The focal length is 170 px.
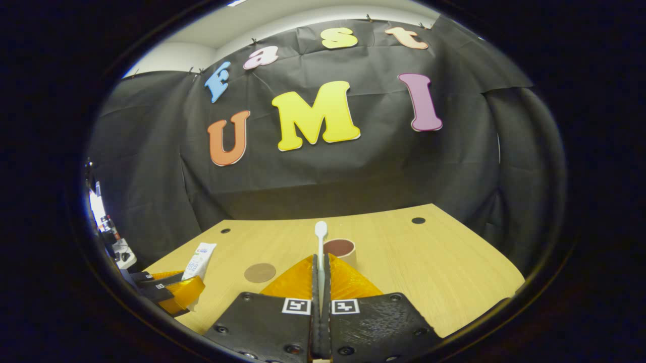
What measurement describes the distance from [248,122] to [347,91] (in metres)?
0.498

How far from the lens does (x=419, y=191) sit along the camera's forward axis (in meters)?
0.623

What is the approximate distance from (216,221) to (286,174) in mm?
586

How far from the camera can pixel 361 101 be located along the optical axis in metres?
0.570

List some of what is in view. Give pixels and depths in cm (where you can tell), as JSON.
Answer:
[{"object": "round coaster", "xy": [260, 272], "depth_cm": 35.2}, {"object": "cup", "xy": [340, 247], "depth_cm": 33.2}, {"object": "tube", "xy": [198, 257]}, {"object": "white toothbrush", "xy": [321, 237], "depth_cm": 16.1}]

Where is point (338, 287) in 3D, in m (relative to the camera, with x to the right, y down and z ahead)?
(0.009, 0.077, 0.088)

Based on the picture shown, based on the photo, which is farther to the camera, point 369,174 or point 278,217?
point 278,217

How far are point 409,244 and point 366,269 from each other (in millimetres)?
161

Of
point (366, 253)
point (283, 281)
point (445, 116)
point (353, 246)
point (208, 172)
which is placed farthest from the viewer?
point (208, 172)

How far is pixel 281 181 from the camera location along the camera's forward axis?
697 millimetres

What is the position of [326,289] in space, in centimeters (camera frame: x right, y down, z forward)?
(0.1, 7.7, 8.6)

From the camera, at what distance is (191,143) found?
0.723 metres

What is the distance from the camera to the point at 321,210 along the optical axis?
2.347 ft

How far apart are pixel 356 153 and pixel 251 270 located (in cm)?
59.0

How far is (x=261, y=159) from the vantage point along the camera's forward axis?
695 mm

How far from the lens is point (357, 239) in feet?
1.599

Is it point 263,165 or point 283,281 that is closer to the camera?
point 283,281

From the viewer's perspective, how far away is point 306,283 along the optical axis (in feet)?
0.303
